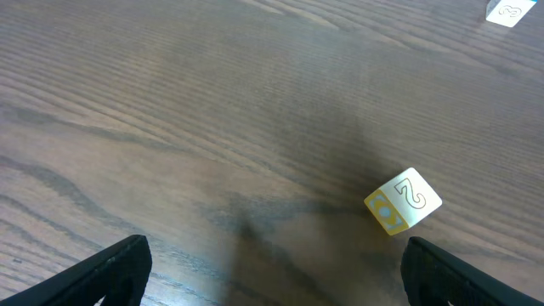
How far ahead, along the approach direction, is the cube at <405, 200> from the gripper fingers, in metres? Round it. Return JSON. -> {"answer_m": 0.07}
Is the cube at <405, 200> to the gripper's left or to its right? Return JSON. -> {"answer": "right"}
